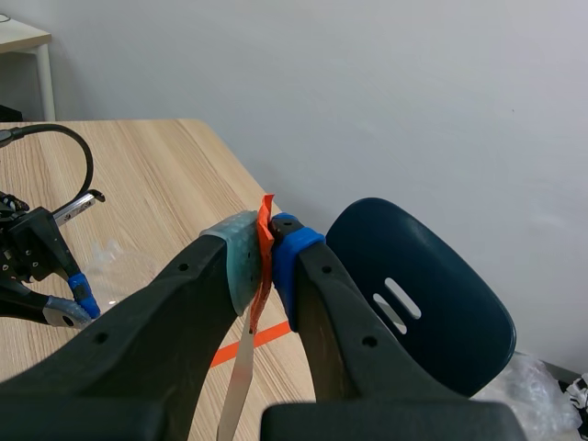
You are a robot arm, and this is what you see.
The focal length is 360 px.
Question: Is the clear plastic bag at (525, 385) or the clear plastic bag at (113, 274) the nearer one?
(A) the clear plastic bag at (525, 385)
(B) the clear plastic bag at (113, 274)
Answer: B

